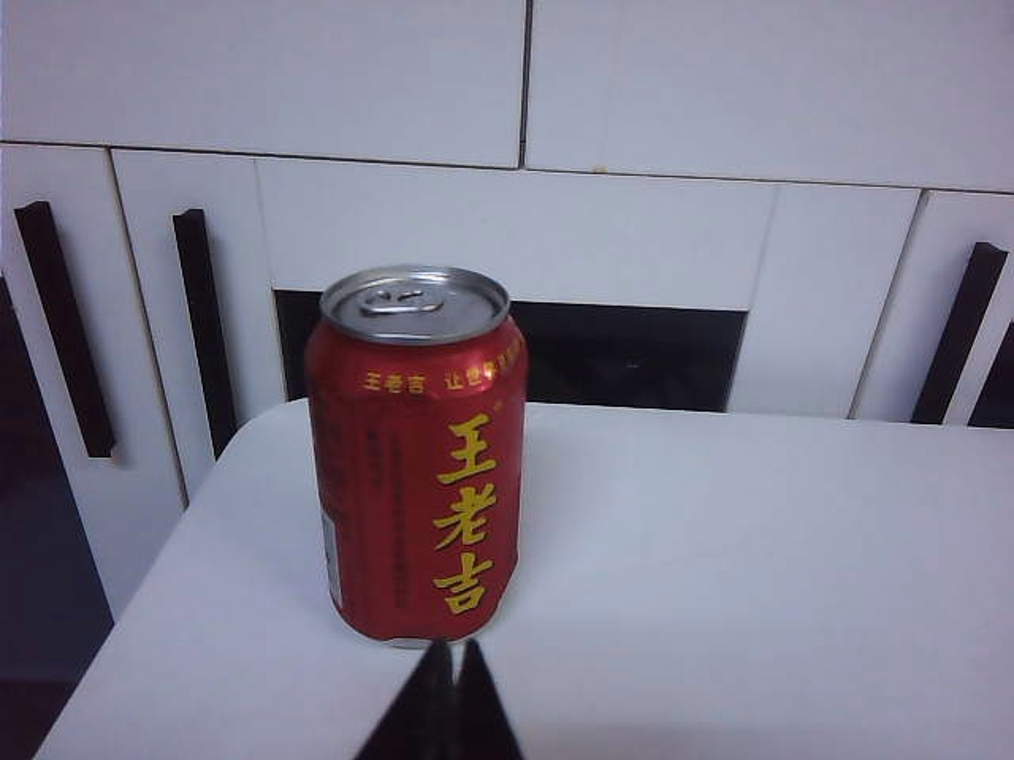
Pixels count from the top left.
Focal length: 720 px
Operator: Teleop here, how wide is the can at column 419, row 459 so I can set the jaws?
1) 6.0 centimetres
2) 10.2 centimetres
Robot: 1
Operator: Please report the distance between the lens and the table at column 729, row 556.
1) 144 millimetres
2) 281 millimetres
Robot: 2
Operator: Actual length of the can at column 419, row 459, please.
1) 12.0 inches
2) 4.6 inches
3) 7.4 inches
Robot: 2
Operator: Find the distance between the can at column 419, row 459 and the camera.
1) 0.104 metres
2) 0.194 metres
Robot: 2
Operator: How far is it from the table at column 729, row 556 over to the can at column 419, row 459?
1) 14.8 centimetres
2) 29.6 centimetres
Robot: 1
